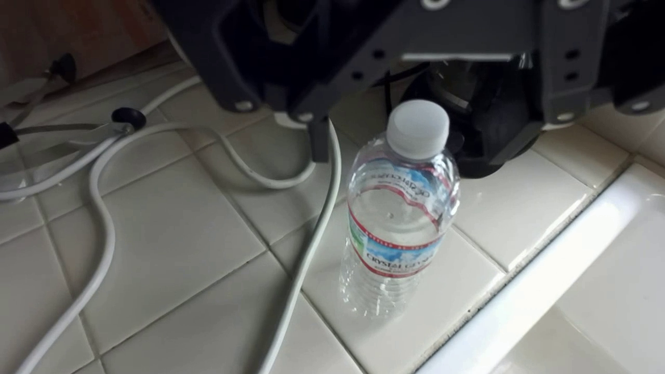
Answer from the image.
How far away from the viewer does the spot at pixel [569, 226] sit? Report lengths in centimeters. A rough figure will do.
Roughly 36 centimeters.
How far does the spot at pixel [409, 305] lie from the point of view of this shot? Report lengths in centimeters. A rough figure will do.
Roughly 31 centimeters.
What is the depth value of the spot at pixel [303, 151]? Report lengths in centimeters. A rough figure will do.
Roughly 40 centimeters.
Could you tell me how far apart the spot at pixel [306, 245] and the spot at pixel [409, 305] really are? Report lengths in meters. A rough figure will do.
Roughly 0.10 meters.
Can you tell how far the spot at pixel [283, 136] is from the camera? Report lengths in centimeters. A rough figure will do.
Roughly 41 centimeters.
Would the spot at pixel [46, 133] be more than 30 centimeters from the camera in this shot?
Yes.
